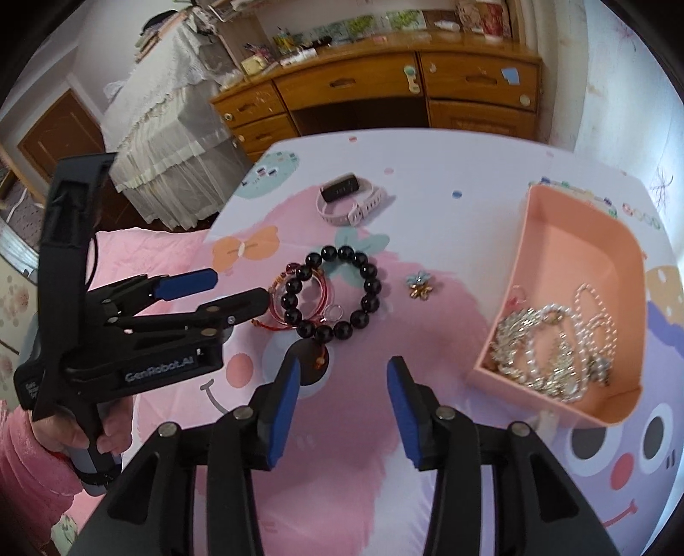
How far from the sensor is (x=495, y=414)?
147 millimetres

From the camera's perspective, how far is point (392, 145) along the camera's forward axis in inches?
12.38

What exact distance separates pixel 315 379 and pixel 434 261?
0.462 ft

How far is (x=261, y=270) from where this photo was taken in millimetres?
275

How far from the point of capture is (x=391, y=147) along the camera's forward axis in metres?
0.312

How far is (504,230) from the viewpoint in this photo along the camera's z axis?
0.684 feet

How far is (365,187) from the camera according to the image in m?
0.282

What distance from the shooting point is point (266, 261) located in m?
0.279

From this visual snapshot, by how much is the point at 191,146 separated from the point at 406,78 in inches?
37.97

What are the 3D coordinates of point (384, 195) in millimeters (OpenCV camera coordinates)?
(46, -109, 271)

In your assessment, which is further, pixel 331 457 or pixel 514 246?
pixel 514 246

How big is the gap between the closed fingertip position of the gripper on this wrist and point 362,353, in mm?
73

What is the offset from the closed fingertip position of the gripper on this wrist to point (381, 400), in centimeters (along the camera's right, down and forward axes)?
(2.7, 4.0, 5.0)

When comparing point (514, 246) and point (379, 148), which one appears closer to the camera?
point (514, 246)

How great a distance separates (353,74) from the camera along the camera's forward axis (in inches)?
22.67

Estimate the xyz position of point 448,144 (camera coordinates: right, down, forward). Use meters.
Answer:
(0.140, -0.199, 0.285)

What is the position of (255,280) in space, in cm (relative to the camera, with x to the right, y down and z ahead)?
(-9.5, -1.5, 27.1)

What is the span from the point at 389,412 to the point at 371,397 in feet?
0.057

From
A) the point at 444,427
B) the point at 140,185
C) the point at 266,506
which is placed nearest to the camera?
the point at 444,427

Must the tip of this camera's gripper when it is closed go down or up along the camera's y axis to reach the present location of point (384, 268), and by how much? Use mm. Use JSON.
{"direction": "up", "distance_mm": 60}

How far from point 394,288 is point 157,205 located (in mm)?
1985

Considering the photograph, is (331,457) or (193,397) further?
(193,397)

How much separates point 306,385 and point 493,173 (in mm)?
298

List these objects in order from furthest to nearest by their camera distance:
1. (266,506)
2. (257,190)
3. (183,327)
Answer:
(257,190) > (266,506) > (183,327)

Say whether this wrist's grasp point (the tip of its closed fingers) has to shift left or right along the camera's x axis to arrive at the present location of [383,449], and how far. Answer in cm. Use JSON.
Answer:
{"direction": "right", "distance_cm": 2.7}

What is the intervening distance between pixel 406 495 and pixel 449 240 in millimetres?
214

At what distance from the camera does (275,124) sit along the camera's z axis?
842 mm
